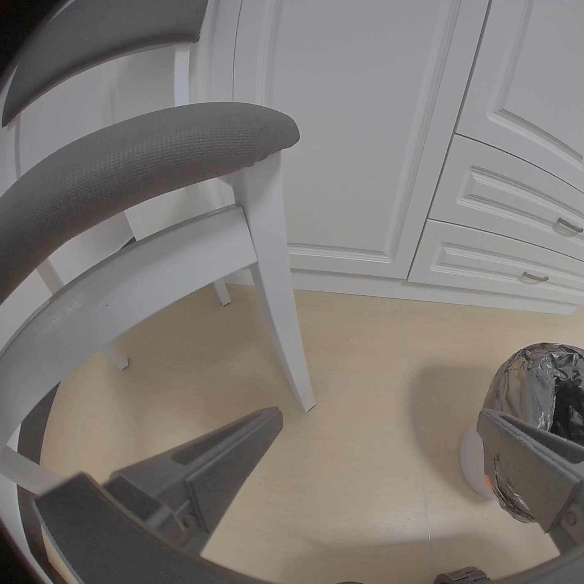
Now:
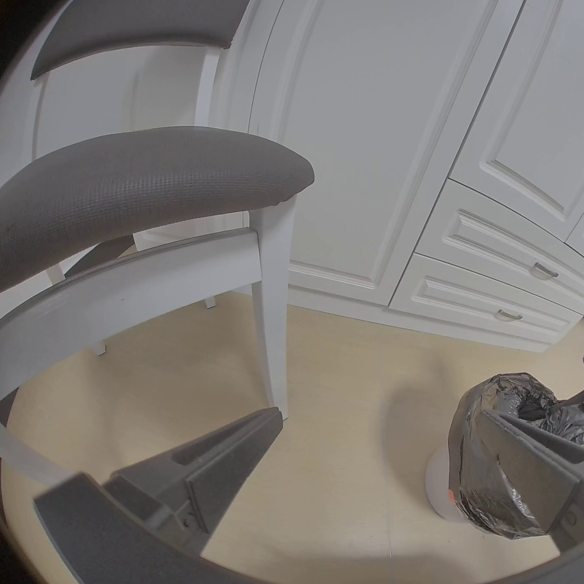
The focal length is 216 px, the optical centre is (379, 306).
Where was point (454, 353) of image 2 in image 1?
[481, 322]
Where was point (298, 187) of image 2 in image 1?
[277, 142]
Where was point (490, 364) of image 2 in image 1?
[519, 331]
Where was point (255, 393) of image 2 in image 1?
[280, 384]
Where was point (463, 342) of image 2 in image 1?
[488, 310]
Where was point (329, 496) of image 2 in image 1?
[363, 481]
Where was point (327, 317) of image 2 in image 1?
[345, 298]
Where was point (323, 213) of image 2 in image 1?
[325, 189]
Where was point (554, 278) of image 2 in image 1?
[578, 234]
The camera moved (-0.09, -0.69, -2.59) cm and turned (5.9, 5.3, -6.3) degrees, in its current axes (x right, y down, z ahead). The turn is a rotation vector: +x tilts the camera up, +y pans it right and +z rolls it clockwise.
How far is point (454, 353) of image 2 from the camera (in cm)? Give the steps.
In image 1: (481, 322)
Lens distortion: too large to triangulate
Depth by eye ≈ 68.0 cm
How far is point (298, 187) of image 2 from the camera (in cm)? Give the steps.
In image 1: (277, 142)
Lens distortion: too large to triangulate
Depth by eye ≈ 11.1 cm
